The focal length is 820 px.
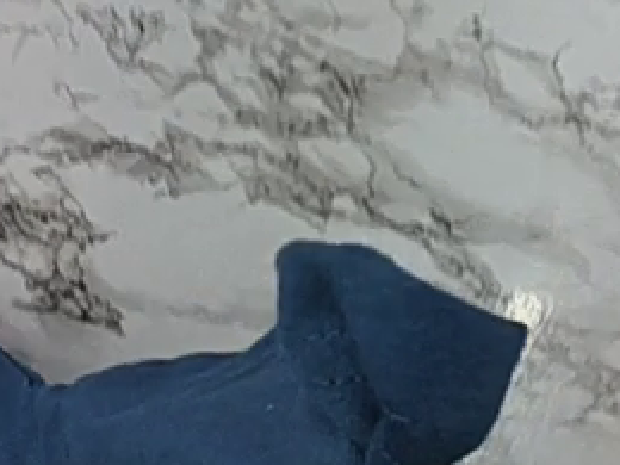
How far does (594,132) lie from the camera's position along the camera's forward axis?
420 mm

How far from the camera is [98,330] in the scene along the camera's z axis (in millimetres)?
437

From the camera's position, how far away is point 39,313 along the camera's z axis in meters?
0.447

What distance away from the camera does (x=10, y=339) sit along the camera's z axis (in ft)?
1.457

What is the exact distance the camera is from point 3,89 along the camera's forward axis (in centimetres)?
50.2

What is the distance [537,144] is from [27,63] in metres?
0.322

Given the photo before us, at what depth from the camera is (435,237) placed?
42.0cm

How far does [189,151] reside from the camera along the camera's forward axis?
46.1cm

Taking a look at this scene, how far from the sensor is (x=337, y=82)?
458 millimetres

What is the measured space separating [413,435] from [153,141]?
1.280 feet

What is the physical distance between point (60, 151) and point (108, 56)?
0.222ft

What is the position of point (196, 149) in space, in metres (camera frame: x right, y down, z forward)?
(-0.064, -0.047, 0.461)

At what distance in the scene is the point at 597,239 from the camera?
0.402m

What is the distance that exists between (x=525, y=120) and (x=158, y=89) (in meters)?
0.214

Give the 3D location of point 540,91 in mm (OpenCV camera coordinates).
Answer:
(126, -76, 434)

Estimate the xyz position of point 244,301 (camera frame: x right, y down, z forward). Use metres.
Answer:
(-0.034, 0.036, 0.427)

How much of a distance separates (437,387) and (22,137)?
0.437 metres

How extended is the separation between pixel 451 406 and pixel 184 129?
383 mm
